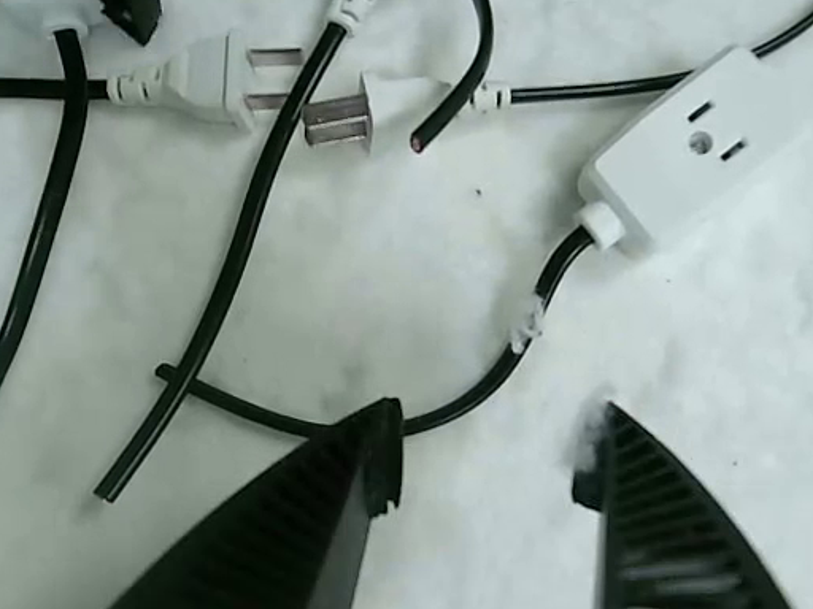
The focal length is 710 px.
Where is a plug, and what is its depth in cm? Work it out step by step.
Pixel: (713, 135)
Edge pixels: (587, 228), (781, 88)
Apparent size = √((781 − 587)² + (228 − 88)²) = 239 px
Real size ≈ 5.9 cm
Distance from the camera = focal length × real size ÷ apparent size = 710 × 5.9 ÷ 239 = 17.5 cm
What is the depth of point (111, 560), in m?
0.170
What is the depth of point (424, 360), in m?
0.180
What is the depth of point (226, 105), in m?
0.182
